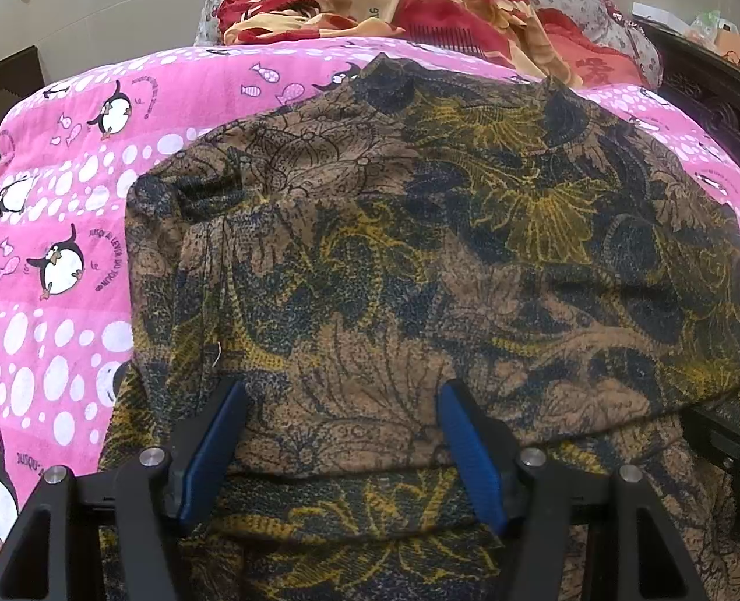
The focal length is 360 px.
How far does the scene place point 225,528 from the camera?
0.08 m

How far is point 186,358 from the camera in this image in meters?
0.11

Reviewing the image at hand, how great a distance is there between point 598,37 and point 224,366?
1132mm

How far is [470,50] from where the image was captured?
1.772 ft

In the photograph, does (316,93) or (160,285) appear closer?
(160,285)

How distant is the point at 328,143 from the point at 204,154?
2.77 inches

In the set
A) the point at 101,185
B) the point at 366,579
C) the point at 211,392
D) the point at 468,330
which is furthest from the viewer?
the point at 101,185

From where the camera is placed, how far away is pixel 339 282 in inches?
5.44

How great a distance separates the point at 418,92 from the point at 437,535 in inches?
8.66

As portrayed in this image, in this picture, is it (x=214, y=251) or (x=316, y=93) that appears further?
(x=316, y=93)

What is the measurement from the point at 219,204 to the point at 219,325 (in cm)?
7.6

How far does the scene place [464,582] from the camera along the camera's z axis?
0.08 metres

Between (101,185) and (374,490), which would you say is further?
(101,185)

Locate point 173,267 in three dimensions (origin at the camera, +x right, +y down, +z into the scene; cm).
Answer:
(-8.0, -1.3, 13.0)

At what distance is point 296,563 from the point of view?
79 mm

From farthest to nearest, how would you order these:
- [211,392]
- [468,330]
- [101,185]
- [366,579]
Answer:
1. [101,185]
2. [468,330]
3. [211,392]
4. [366,579]

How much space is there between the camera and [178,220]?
0.475 feet

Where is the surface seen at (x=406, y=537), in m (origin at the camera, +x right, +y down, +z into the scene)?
(0.012, 0.067, 0.086)

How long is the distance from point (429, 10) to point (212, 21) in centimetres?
52.0

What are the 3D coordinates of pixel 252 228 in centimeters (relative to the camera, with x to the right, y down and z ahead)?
(-5.1, -3.1, 14.7)

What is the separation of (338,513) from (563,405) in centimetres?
8.4

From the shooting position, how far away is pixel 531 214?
16.0cm

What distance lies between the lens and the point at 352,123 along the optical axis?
188 millimetres
